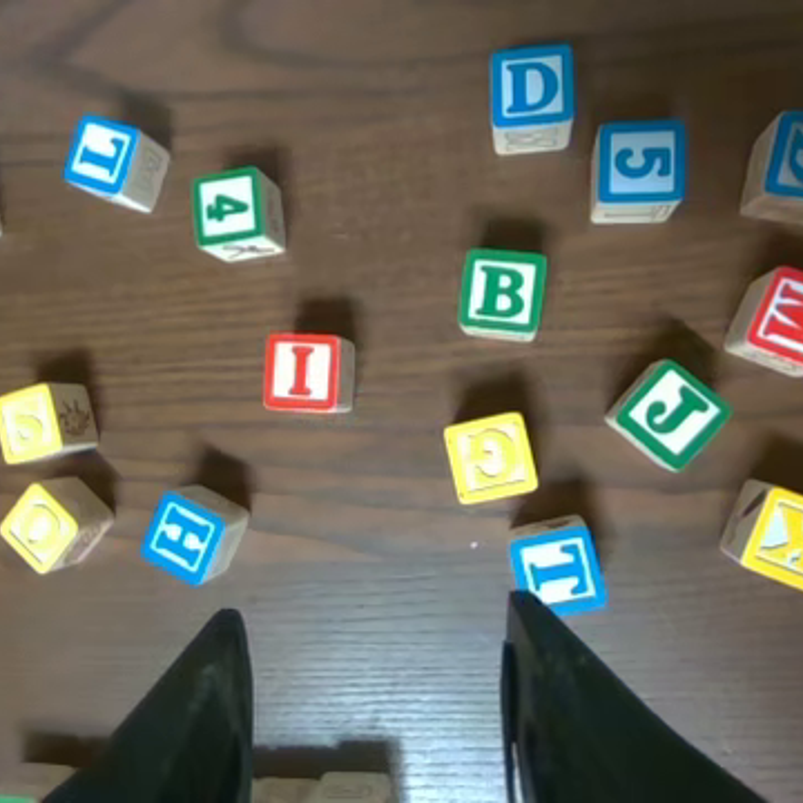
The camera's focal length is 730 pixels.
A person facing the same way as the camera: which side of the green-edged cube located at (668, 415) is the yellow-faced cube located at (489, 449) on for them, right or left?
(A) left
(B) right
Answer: (A) left
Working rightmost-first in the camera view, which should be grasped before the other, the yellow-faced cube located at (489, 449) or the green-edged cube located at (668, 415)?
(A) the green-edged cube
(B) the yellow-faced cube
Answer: (A) the green-edged cube
